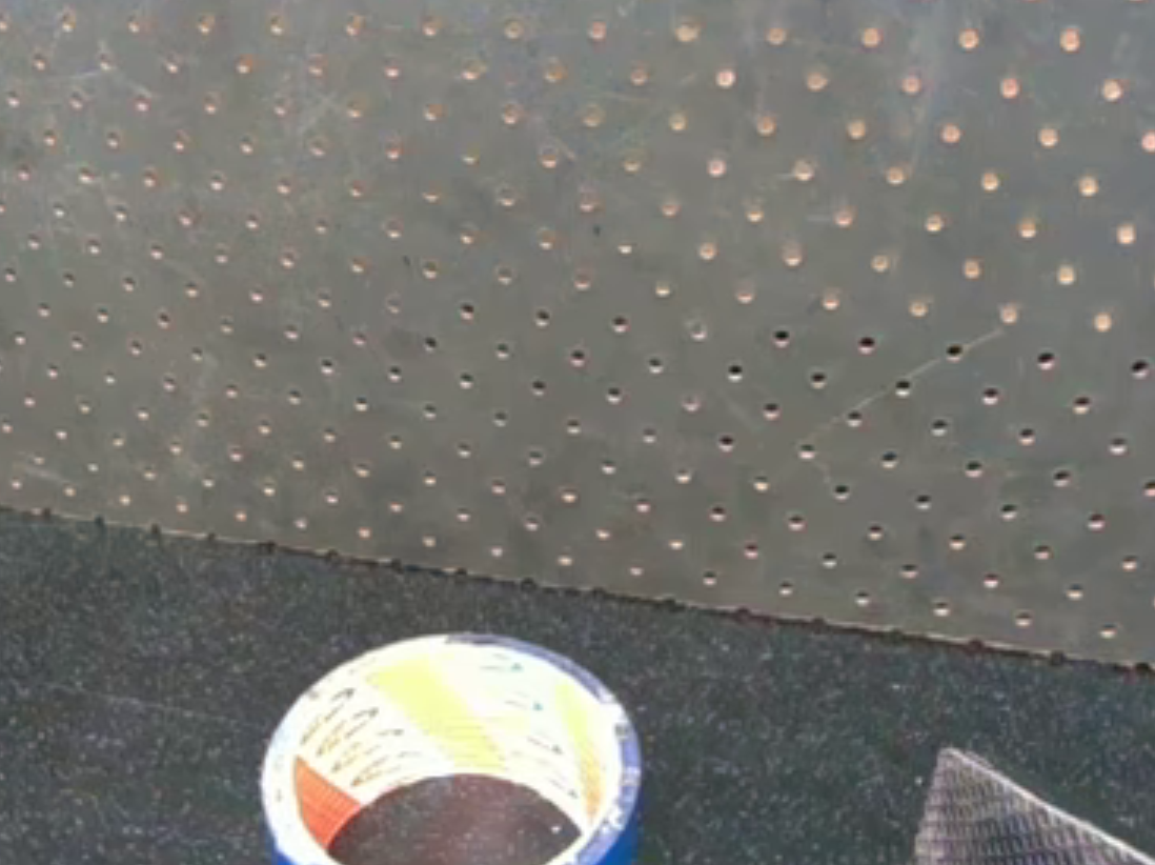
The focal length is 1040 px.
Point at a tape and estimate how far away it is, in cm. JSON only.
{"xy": [449, 702], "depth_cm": 28.5}
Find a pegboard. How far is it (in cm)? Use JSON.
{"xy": [866, 288], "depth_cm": 31.1}
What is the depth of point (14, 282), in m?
0.40
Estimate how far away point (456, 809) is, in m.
0.29
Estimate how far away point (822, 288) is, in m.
0.31
